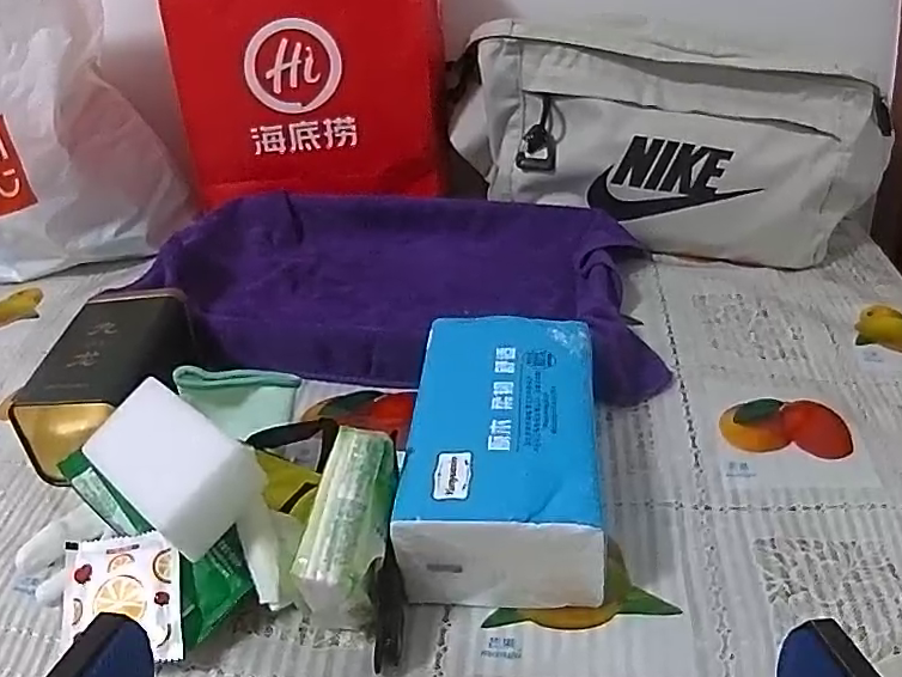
Query: Sorting the white sponge block seen at (168, 462) and the blue tissue pack by pixel x in ascending order, which comes first, the white sponge block seen at (168, 462) or the blue tissue pack?
Result: the white sponge block
Query: Should a gripper that must stay clear of the white sponge block seen at (168, 462) avoid moving left from the blue tissue pack, as seen by the camera?
Result: yes
Query: Would the purple towel seen at (294, 284) mostly fit inside a crop of the image's left half?
Result: yes
